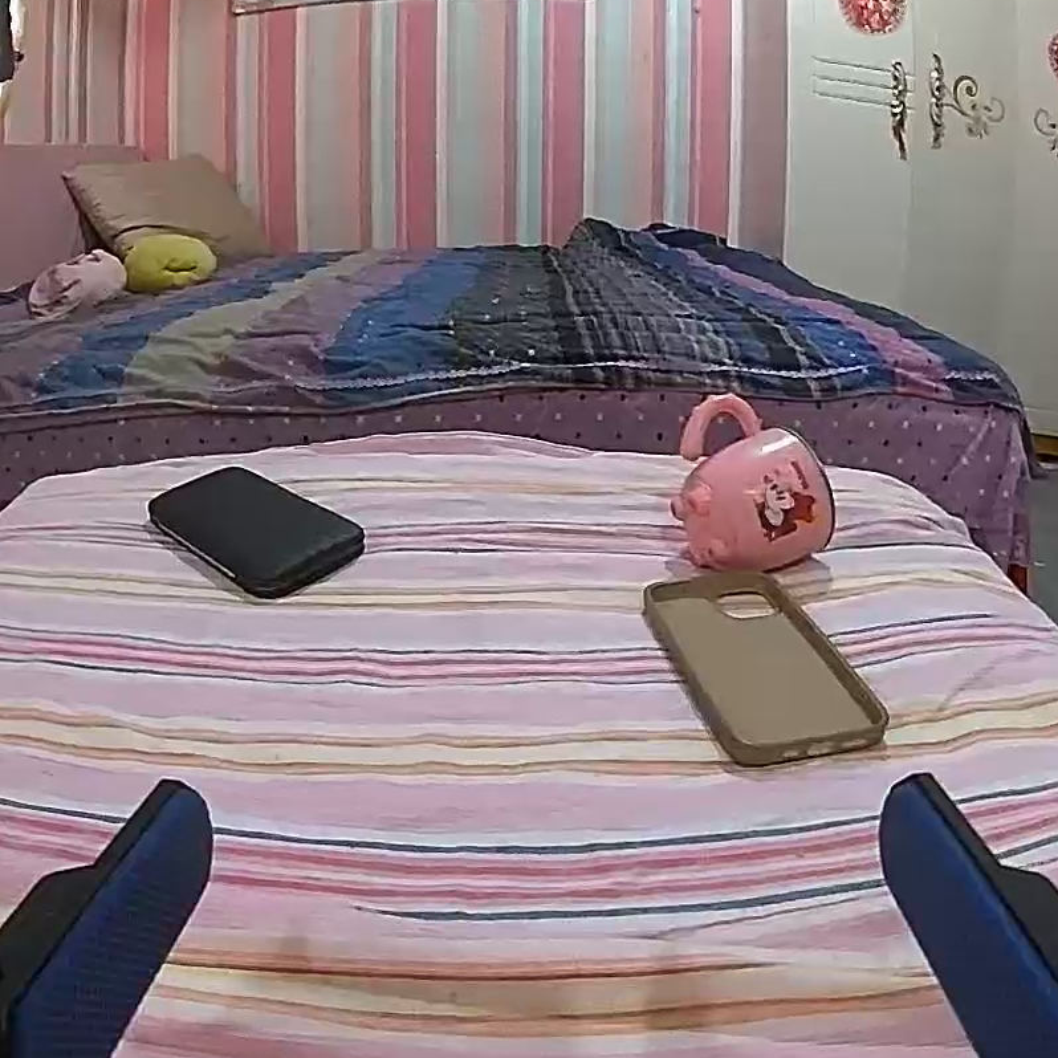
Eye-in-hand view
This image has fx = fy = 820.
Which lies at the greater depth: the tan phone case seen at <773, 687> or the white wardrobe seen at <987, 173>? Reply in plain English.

For the tan phone case seen at <773, 687> versus the white wardrobe seen at <987, 173>, the deeper object is the white wardrobe.

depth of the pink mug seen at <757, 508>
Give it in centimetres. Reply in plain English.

The camera sees the pink mug seen at <757, 508> at a depth of 43.5 centimetres.

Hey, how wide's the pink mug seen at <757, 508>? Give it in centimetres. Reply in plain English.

The pink mug seen at <757, 508> has a width of 8.2 centimetres.

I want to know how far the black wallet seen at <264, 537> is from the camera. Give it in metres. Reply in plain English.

In camera coordinates, the black wallet seen at <264, 537> has a depth of 0.473 metres.

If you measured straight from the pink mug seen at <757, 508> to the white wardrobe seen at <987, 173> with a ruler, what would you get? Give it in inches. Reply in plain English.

The direct distance between the pink mug seen at <757, 508> and the white wardrobe seen at <987, 173> works out to 93.2 inches.

